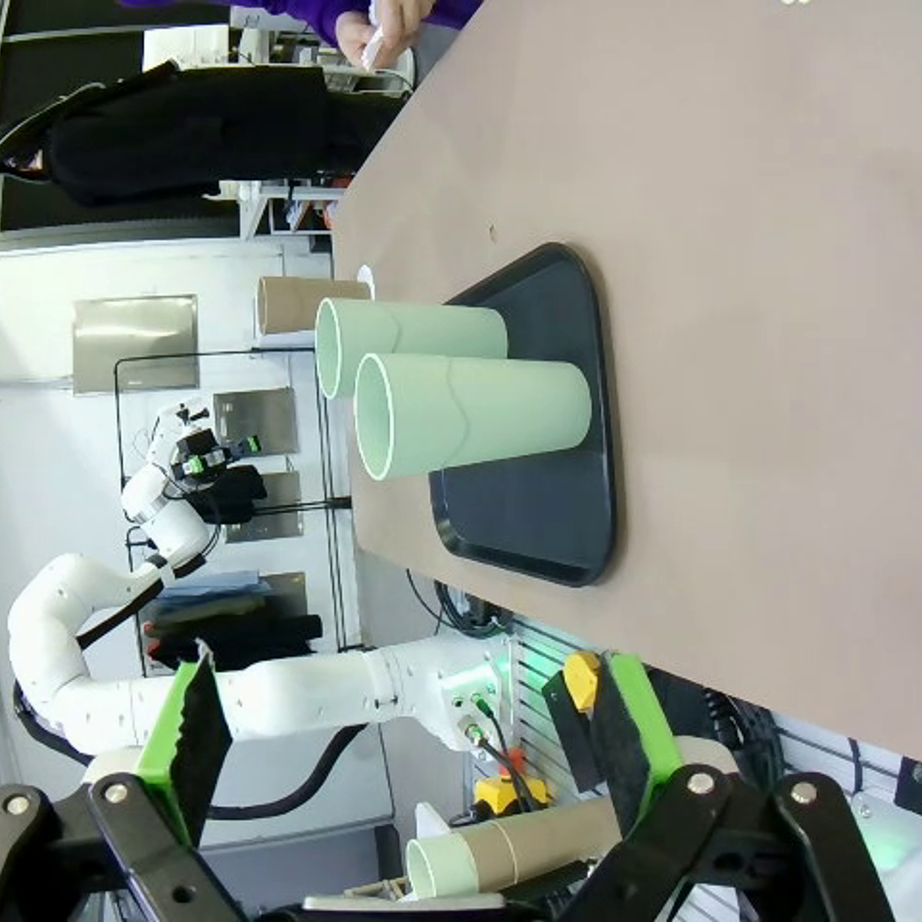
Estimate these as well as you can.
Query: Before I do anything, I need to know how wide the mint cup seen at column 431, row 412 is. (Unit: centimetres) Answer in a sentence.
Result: Side to side, the width of the mint cup seen at column 431, row 412 is about 7.0cm.
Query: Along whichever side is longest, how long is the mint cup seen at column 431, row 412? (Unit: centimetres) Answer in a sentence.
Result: Based on the photo, the length of the mint cup seen at column 431, row 412 is estimated at 17.2cm.
